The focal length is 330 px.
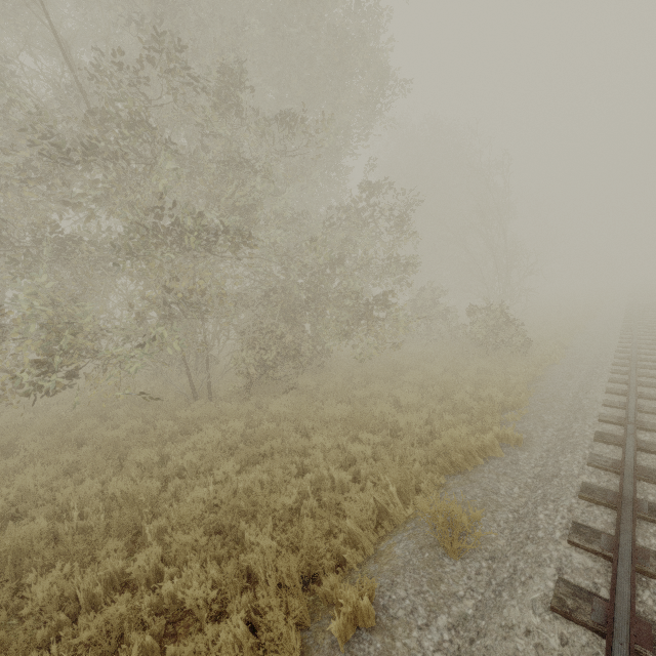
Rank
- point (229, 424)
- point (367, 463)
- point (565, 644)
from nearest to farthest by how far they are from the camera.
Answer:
point (565, 644)
point (367, 463)
point (229, 424)

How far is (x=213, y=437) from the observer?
7648 mm

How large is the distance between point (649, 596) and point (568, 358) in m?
10.5

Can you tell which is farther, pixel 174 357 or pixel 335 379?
pixel 174 357

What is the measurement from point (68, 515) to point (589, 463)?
8739mm

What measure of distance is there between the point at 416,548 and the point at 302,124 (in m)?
9.25

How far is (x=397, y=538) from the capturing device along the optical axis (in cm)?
441

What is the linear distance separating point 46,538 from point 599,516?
750 cm

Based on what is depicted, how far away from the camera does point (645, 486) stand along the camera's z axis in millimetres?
4609

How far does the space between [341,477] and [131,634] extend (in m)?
3.40

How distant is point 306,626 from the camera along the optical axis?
3.46m

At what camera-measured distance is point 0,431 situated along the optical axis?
28.6 ft

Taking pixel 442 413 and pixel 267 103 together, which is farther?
pixel 267 103

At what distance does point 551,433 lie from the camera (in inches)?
257

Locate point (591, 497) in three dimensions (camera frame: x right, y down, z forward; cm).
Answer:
(351, 226, 436)

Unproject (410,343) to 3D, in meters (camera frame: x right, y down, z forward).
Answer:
(4.16, 0.80, 16.55)

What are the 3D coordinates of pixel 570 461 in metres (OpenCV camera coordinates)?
(3.92, 2.16, 5.31)

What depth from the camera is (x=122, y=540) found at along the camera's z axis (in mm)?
4875

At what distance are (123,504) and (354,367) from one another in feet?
28.5

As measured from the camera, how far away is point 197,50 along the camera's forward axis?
27.0 ft

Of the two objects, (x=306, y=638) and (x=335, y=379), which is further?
(x=335, y=379)

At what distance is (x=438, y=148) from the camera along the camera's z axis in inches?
1136

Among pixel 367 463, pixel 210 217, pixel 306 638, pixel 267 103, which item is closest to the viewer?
pixel 306 638
